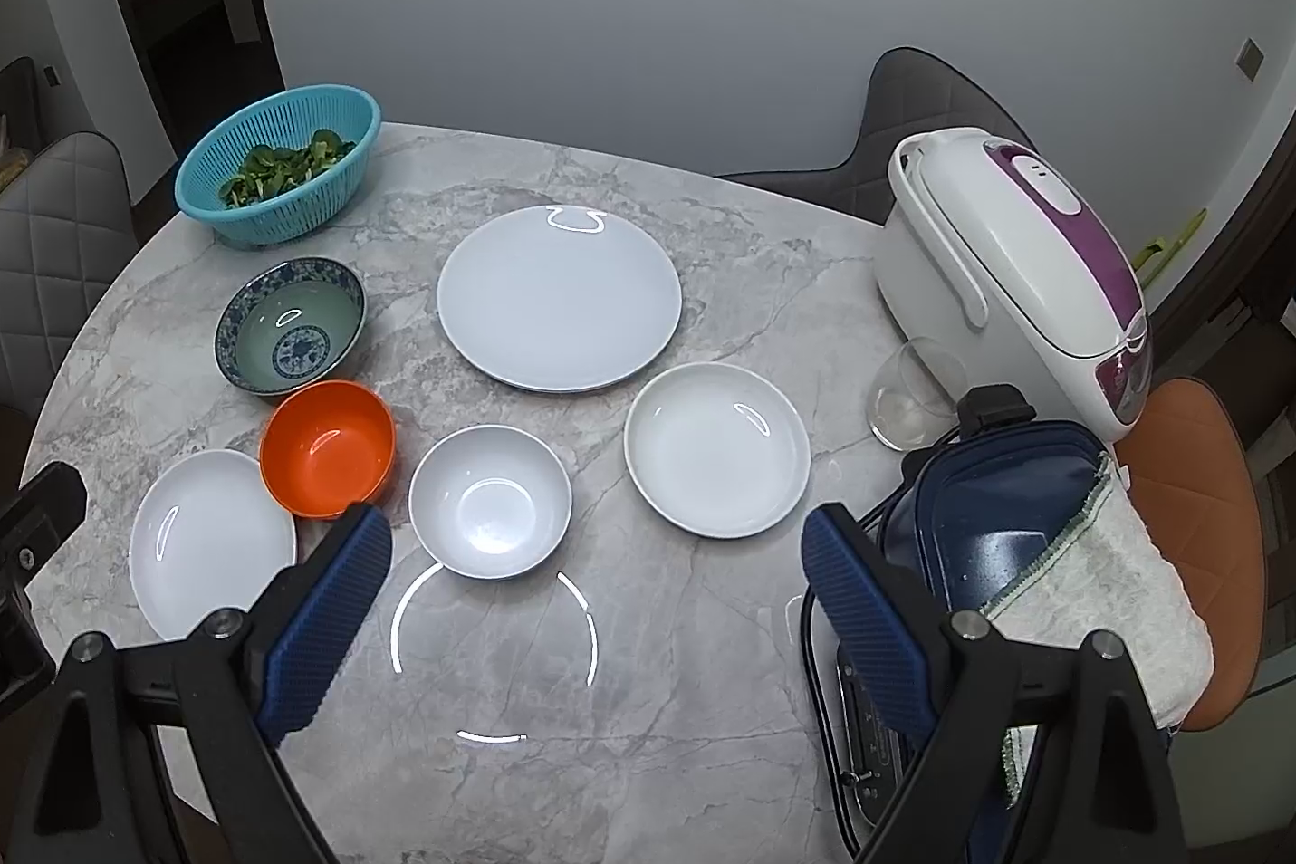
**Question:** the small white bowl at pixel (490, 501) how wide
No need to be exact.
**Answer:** About 11cm across.

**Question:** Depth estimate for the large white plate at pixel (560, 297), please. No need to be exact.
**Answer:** Its depth is about 51cm.

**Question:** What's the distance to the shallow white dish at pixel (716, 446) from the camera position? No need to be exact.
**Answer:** The depth is 44cm.

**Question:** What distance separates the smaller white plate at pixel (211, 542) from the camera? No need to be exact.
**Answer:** Close to 36cm.

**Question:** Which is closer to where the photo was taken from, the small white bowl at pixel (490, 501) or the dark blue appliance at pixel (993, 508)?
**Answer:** The dark blue appliance, by the look of it.

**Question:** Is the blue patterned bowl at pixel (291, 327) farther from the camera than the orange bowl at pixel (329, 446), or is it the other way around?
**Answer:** The blue patterned bowl is more distant.

